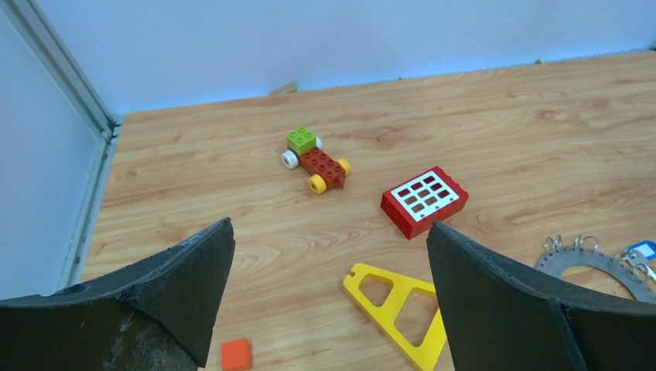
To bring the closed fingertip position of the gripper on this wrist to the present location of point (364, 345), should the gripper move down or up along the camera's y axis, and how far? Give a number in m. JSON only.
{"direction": "down", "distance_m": 0.150}

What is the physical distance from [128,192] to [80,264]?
0.112 metres

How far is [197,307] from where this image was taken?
4.25 inches

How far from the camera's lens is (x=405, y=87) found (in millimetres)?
642

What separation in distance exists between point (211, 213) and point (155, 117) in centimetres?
25.2

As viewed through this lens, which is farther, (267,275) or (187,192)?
(187,192)

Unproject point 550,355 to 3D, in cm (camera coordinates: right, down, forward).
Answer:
(4.4, 3.4, 6.7)

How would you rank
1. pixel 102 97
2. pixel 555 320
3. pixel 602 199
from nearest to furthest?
pixel 555 320, pixel 602 199, pixel 102 97

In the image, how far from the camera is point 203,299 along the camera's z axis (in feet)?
0.367

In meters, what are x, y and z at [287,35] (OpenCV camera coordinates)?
(-0.079, -0.261, 0.567)

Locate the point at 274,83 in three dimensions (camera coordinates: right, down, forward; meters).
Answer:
(-0.113, -0.199, 0.631)

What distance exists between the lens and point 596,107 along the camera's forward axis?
1.993 feet

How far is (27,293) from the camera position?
383 mm

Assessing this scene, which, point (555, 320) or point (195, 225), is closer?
point (555, 320)

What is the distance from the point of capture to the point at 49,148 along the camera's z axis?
466 mm

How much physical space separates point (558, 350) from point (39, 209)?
55.5 cm

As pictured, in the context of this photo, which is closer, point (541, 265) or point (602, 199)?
point (541, 265)

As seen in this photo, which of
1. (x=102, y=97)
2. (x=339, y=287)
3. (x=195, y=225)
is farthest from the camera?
(x=102, y=97)

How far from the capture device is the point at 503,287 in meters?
0.084

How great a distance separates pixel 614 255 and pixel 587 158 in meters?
0.178

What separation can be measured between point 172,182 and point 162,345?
1.493 feet

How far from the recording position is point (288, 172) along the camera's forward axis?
0.508 m

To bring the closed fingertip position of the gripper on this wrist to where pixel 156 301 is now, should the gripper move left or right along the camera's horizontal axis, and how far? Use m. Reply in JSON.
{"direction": "left", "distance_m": 0.042}

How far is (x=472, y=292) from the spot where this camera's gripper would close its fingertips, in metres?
0.066

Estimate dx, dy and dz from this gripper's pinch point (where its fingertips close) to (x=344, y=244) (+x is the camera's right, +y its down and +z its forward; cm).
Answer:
(1.5, 5.5, 28.2)

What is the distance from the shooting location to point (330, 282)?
1.311ft

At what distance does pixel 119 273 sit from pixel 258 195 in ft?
1.300
